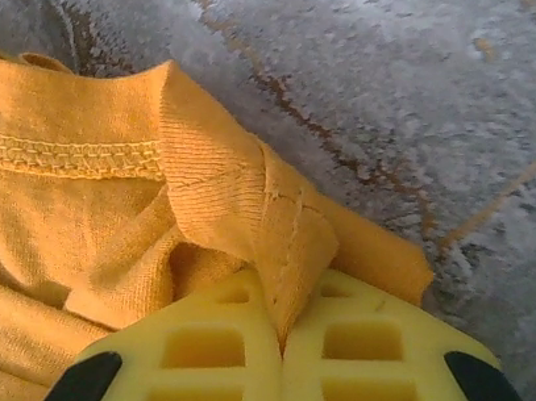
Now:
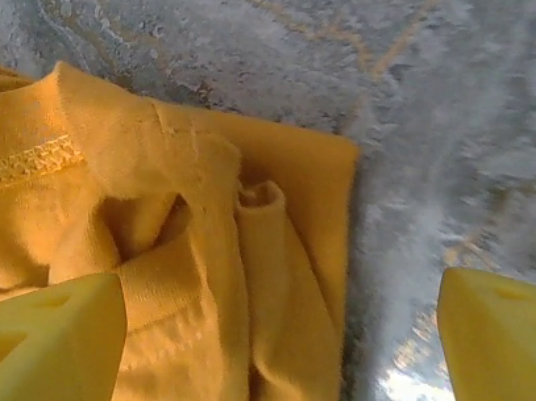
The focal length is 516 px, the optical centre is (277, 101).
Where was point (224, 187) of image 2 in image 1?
moved
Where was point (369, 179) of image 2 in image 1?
hidden
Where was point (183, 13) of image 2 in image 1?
hidden
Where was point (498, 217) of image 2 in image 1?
out of view
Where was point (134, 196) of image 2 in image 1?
moved
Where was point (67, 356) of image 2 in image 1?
on the gripper
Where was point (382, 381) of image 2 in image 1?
out of view
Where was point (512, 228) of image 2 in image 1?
out of view
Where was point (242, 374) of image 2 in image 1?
out of view
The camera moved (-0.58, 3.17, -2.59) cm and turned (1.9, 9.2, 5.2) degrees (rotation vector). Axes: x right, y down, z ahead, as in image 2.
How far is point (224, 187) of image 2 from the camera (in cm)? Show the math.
In image 1: it moved, so can't triangulate
Depth: about 10.0 cm
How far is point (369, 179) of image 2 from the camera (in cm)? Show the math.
In image 1: hidden, so can't triangulate
Depth: about 11.6 cm
